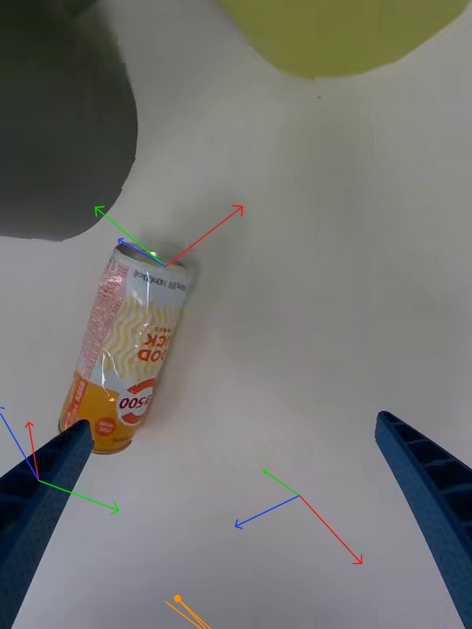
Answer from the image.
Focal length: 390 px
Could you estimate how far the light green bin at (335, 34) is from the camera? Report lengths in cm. Around 18.6 centimeters.
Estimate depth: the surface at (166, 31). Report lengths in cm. That's 27.3 centimeters.
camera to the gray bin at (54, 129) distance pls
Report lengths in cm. Approximately 21.9 centimeters.
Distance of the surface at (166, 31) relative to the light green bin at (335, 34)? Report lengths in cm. I get 14.6 centimeters.
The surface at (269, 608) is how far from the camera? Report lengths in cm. I'd estimate 24.6 centimeters.
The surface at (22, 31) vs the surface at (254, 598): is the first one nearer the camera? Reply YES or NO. YES.
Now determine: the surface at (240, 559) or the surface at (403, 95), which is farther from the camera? The surface at (240, 559).
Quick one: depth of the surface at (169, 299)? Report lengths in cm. Its depth is about 23.3 centimeters.
